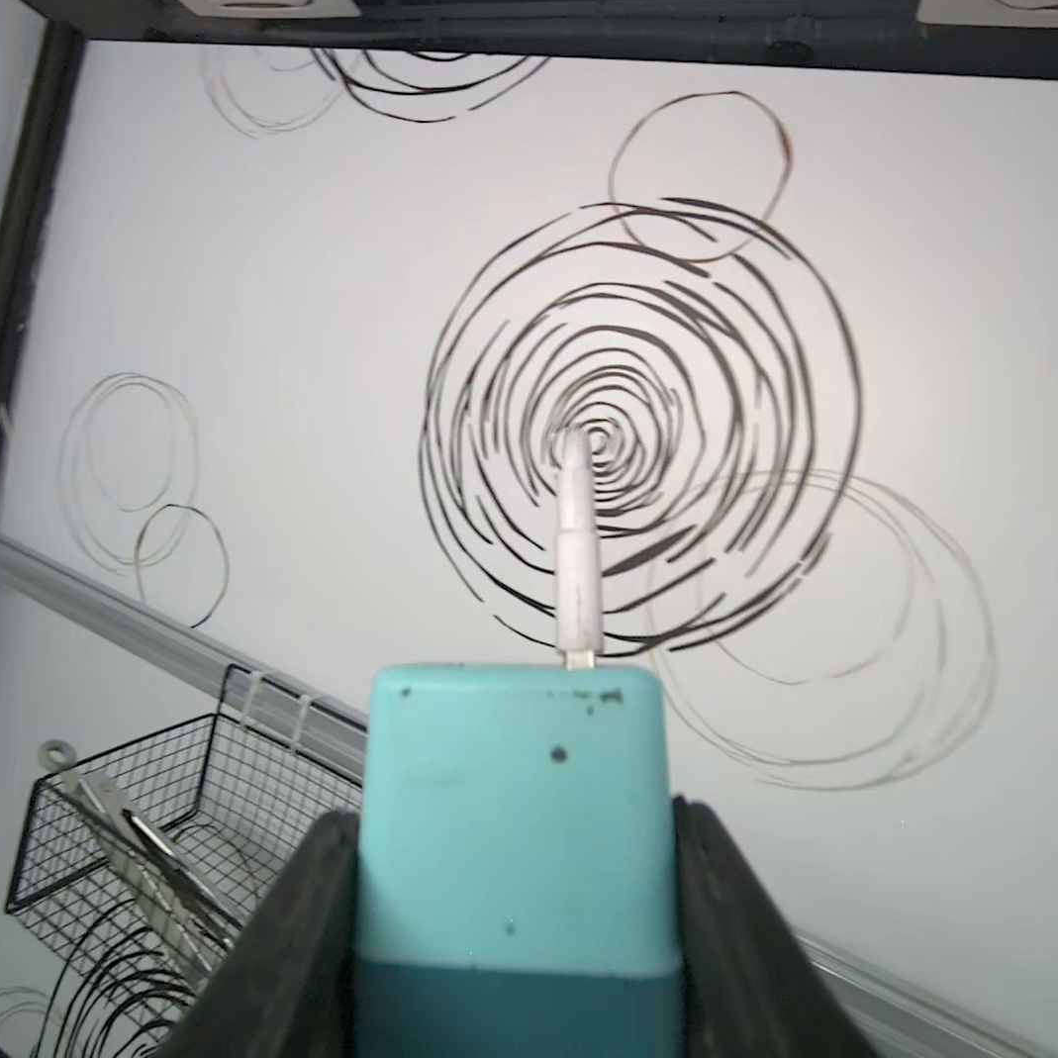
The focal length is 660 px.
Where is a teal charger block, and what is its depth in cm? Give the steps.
Pixel: (519, 931)
Edges: (358, 861), (673, 861)
Size in pixels = 673 - 358 = 315 px
Physical size ≈ 3.9 cm
Depth = focal length · physical size / size in pixels = 660 · 3.9 / 315 = 8.2 cm
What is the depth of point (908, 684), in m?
0.407
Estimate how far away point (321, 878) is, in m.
0.077
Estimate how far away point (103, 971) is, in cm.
64.0
